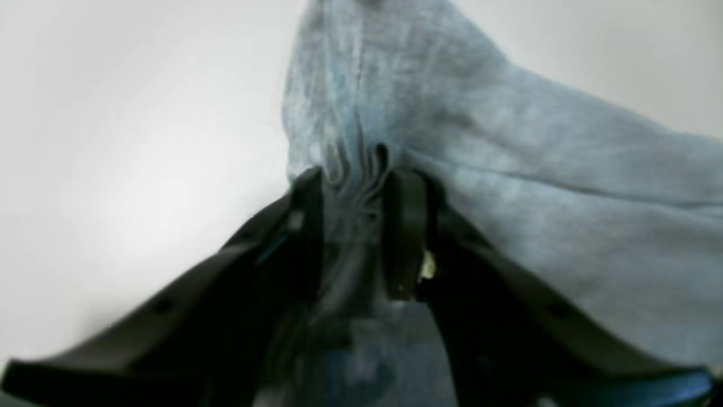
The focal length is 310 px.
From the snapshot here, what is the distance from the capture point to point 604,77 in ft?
0.483

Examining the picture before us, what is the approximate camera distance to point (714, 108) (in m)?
0.150

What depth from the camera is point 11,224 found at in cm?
10.5

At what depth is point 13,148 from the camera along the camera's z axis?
102mm

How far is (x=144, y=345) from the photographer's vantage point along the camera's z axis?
0.050 metres

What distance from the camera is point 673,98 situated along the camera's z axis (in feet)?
0.488

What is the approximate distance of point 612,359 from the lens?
48 mm

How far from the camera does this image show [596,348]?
0.051m

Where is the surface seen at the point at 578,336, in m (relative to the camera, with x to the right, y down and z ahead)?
(0.037, 0.023, 0.053)
